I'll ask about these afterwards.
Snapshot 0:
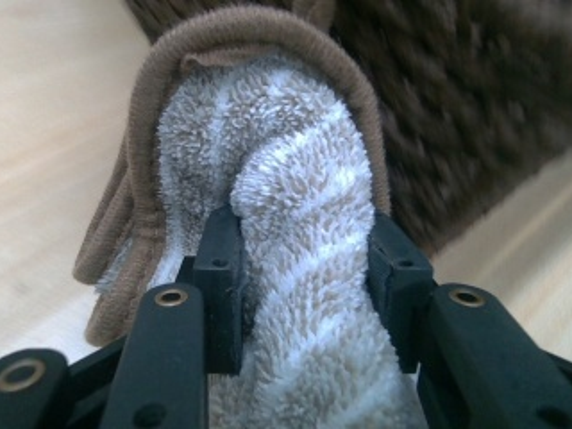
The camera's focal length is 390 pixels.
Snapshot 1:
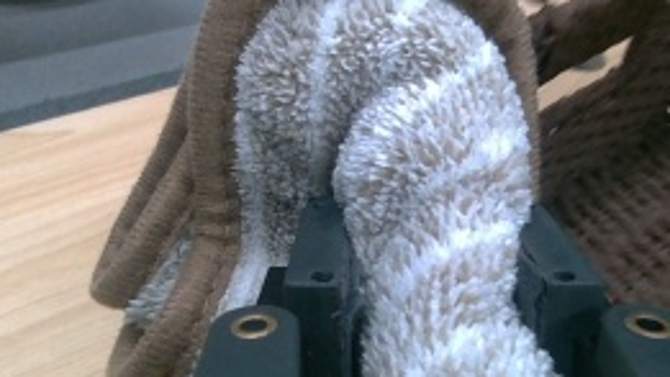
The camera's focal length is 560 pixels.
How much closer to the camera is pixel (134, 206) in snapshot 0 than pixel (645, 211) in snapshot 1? 0.165 m
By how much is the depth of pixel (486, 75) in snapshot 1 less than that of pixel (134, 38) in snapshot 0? 0.140 m
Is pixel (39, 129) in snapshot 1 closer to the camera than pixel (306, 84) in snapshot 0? no
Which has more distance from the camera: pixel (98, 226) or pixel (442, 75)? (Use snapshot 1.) pixel (98, 226)
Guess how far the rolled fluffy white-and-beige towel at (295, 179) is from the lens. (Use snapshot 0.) 0.088 m
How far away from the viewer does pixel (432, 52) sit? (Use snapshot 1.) 0.090 m
